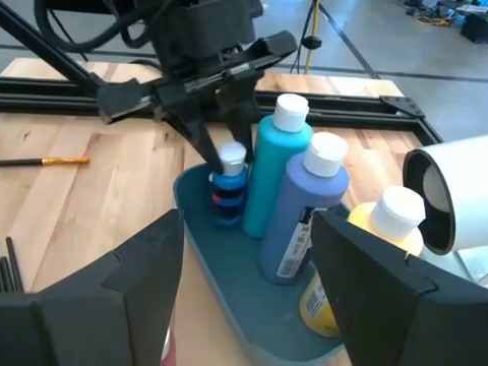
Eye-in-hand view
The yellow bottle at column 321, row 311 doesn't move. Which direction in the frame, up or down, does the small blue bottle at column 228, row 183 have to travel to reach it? down
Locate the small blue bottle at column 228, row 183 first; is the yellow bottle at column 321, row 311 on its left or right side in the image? right
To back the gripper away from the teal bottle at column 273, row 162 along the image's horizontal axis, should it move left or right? left
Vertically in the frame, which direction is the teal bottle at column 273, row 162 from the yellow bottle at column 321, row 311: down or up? up
